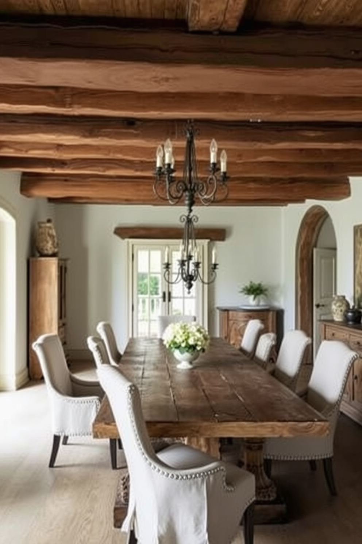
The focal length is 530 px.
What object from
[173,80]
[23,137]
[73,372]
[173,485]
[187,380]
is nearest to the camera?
[173,485]

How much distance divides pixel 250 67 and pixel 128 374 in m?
2.07

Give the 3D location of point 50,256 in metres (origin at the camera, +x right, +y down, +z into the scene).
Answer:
(-1.73, -0.21, 6.94)

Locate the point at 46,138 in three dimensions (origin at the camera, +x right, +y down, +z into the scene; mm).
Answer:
(-1077, -1068, 4223)

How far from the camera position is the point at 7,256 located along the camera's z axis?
6.19 m

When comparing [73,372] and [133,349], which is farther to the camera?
[73,372]

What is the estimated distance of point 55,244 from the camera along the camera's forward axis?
699 cm

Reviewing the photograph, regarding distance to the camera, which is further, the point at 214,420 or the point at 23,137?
the point at 23,137

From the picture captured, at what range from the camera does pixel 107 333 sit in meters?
4.95

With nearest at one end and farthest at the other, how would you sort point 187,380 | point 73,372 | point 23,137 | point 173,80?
point 173,80 < point 187,380 < point 23,137 < point 73,372

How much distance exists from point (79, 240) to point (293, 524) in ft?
20.4

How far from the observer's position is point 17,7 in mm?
2471

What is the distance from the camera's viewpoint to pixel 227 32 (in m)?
2.60

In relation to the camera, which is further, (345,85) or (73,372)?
(73,372)

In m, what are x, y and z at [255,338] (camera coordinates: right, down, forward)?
(0.70, 0.63, 4.96)

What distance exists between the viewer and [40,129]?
13.5 ft

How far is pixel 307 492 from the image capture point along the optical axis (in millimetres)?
3373

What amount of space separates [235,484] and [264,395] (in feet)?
2.16

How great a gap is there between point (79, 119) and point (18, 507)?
2834 mm

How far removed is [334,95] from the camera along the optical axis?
10.3 ft

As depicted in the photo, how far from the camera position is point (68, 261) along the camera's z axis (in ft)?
27.2

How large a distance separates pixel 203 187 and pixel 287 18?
1.63 metres

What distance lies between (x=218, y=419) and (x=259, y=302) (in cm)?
607
